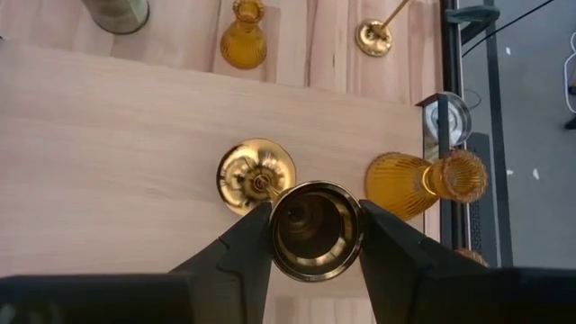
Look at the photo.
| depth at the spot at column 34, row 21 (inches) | 15.2 |
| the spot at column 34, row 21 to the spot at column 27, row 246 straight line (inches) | 13.0 |
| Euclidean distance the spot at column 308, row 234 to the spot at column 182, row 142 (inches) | 7.2 |
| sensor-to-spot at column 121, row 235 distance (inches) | 9.3 |
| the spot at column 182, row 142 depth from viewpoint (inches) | 10.2 |
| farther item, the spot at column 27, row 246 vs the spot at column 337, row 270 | spot at column 27, row 246 |
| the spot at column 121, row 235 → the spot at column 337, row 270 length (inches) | 8.1 |
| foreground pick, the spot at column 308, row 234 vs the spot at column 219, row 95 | spot at column 308, row 234 |
